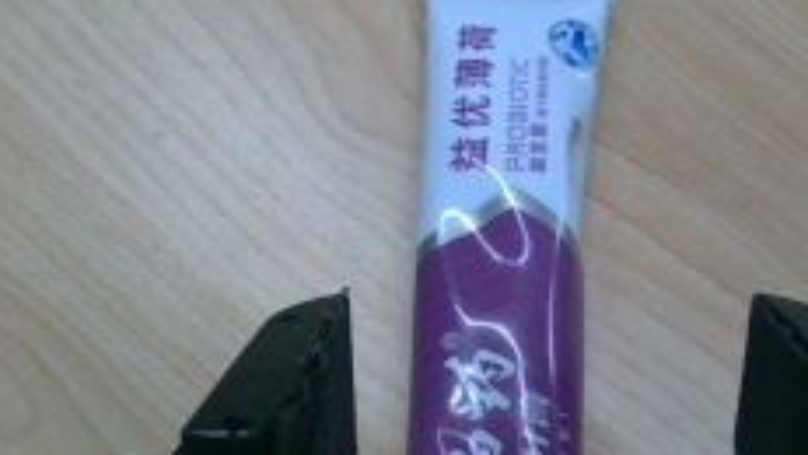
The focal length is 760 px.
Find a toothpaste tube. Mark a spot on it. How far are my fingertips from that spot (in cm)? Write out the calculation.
Where the fingertips would meet: at (545, 345), depth ≈ 11.2 cm
Toothpaste tube: at (505, 407), depth ≈ 13.8 cm
Ahead = object depth − fingertip depth = 13.8 − 11.2 = 2.6 cm
Right of the fingertips ≈ -0.5 cm
Down from the fingertips ≈ 1.3 cm
Total distance = √(ahead² + right² + down²) = √(2.6² + (-0.5)² + 1.3²) = 2.9 cm
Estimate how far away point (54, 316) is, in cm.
15.9
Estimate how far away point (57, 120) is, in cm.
17.2
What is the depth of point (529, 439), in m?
0.14
